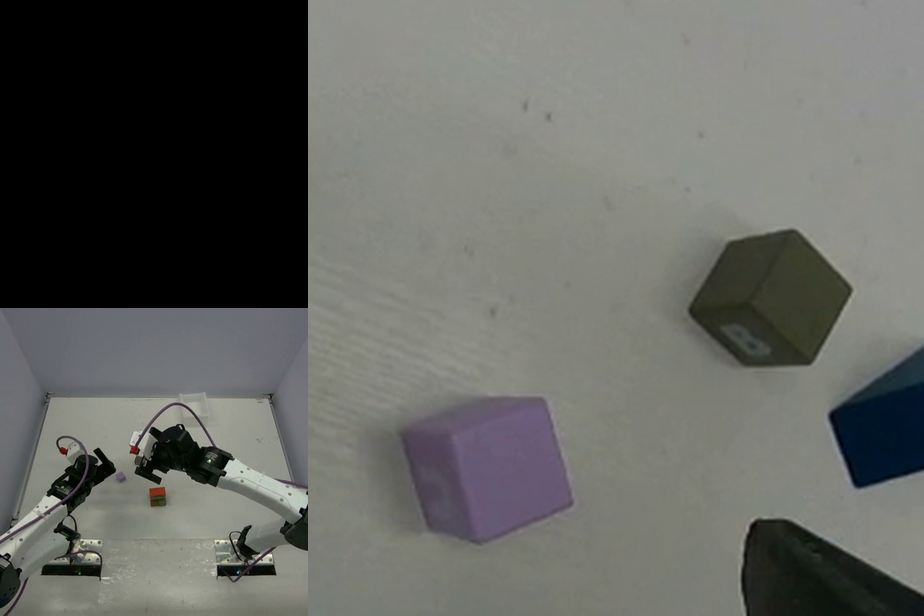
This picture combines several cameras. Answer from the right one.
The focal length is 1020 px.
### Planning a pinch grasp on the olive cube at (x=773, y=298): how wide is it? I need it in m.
0.039 m wide.

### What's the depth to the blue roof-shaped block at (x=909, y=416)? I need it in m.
0.325 m from the camera.

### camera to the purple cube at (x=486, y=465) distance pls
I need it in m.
Looks like 0.249 m.

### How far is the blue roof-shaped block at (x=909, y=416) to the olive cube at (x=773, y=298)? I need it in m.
roughly 0.074 m

